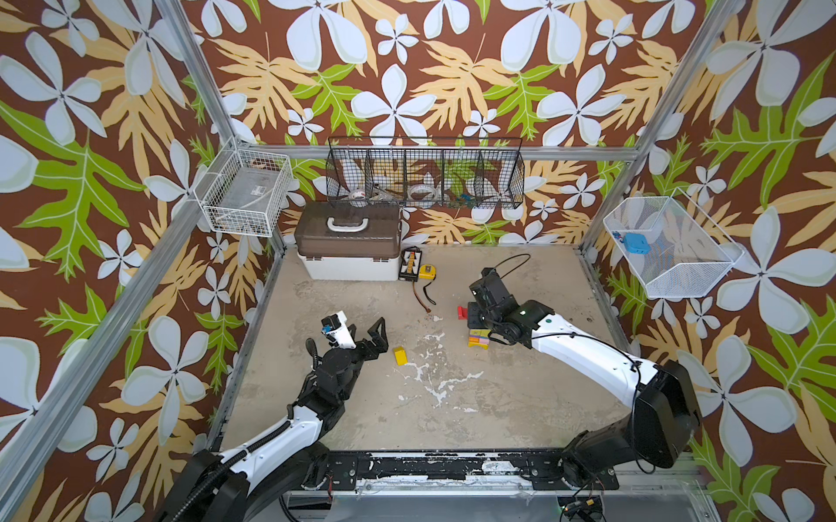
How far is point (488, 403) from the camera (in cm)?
86.0
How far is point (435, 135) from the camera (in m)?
0.923
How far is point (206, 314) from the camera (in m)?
0.834
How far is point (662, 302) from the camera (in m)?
0.871
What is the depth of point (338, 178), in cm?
99.8
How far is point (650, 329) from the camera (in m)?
0.925
